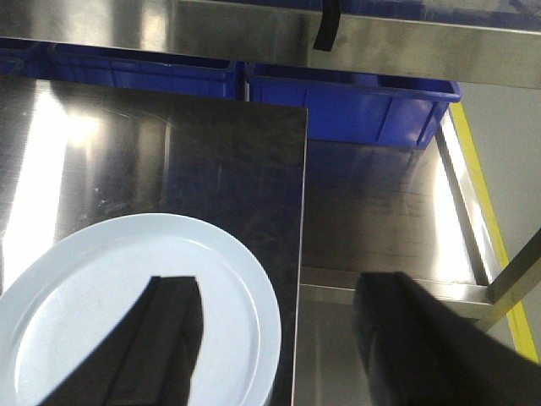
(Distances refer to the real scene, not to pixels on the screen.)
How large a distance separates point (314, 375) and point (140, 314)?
1.046 meters

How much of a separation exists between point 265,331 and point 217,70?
2.477ft

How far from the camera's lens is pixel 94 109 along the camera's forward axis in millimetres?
447

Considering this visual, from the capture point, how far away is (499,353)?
0.249 ft

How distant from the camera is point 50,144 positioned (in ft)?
1.332

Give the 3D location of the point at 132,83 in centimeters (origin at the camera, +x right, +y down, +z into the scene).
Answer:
(-32.6, -25.2, 97.9)

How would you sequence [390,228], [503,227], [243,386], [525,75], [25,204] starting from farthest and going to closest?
1. [503,227]
2. [390,228]
3. [525,75]
4. [25,204]
5. [243,386]

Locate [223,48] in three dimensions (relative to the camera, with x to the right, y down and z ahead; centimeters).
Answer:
(-5.1, -14.8, 43.7)

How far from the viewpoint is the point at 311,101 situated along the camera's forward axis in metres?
1.004

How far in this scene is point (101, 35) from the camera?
43.6cm

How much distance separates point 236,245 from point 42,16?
12.42 inches

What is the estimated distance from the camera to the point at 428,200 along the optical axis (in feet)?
3.206

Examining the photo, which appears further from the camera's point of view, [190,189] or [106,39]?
[106,39]

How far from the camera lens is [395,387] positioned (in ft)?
0.260

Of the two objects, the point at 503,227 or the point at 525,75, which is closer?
the point at 525,75

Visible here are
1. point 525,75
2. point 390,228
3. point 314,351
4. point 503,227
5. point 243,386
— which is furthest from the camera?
point 503,227

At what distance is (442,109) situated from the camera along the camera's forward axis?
1.003m

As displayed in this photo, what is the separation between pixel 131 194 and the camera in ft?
1.213

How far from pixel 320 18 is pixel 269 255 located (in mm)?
234

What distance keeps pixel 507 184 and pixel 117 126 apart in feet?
4.687

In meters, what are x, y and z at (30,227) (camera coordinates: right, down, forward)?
(-0.193, 0.029, 0.339)

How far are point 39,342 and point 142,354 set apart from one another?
23.9cm
